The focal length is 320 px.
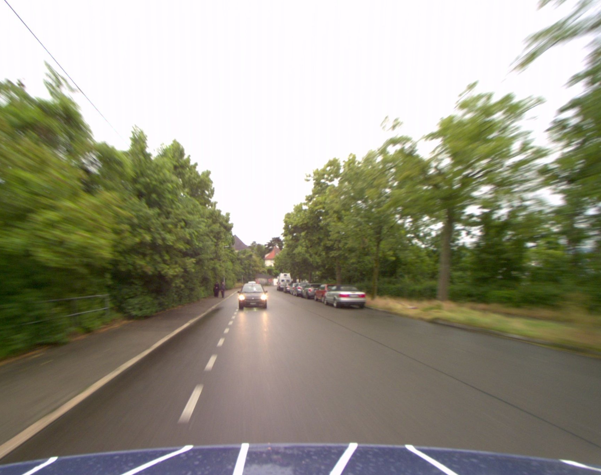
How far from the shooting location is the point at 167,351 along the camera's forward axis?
23.1 feet

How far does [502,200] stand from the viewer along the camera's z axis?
34.1 feet

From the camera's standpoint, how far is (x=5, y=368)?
4889 millimetres

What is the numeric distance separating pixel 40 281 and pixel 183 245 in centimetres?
663

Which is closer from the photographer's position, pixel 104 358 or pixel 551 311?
pixel 104 358

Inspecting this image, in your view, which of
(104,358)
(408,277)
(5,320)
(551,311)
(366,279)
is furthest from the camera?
(366,279)

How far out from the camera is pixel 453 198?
1273 centimetres

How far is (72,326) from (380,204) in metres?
15.6

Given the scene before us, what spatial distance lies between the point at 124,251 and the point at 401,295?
21132 mm

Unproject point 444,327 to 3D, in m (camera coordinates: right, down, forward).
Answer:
(4.93, 3.24, 11.99)

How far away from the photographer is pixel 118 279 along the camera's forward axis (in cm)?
1075

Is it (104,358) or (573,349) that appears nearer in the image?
(104,358)

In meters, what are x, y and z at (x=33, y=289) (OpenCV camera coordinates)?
(-5.67, 1.04, 5.86)

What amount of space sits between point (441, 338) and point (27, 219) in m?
10.8

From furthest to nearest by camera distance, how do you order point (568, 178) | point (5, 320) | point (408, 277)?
point (408, 277) > point (568, 178) > point (5, 320)

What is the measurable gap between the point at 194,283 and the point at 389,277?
18.8m

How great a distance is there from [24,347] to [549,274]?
21252 mm

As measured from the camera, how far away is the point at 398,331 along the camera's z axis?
11.0 metres

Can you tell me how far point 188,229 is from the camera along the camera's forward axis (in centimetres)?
1419

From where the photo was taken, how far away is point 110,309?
969 cm

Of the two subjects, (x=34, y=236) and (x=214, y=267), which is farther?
(x=214, y=267)

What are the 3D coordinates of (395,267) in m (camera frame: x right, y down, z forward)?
(8.59, 3.01, 32.03)

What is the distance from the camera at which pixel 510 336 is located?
373 inches
